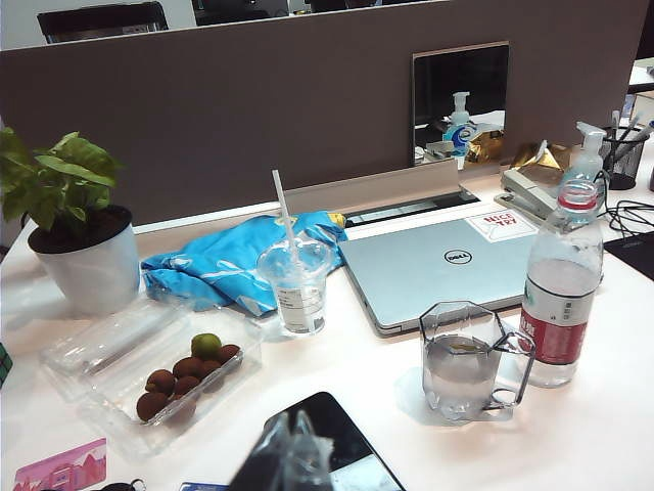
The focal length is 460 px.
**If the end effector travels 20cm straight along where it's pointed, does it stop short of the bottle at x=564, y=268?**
yes

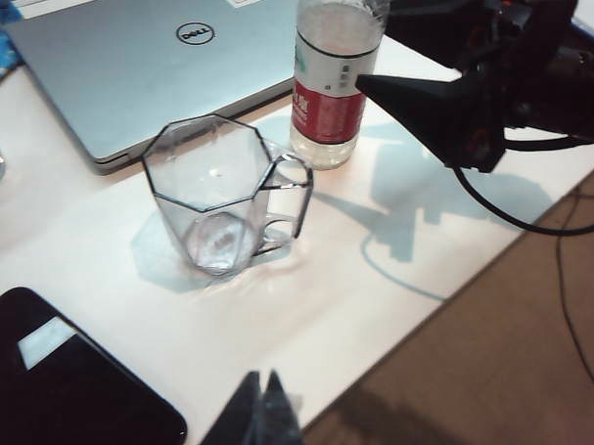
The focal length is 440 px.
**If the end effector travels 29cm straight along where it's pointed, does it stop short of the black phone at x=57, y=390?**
no

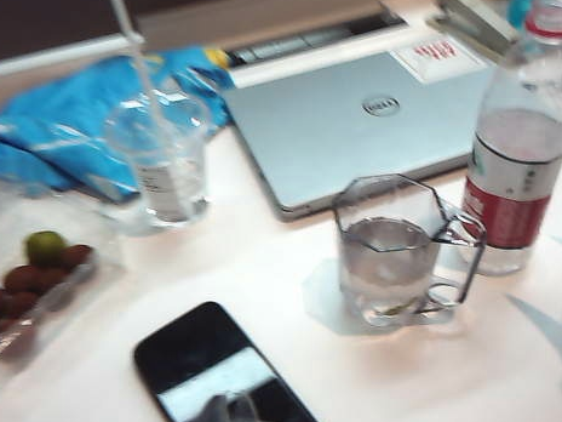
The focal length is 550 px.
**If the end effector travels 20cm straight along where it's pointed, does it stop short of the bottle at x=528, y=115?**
yes

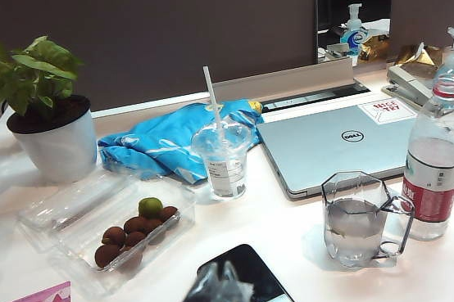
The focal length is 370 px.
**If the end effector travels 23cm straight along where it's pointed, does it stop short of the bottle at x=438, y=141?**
yes

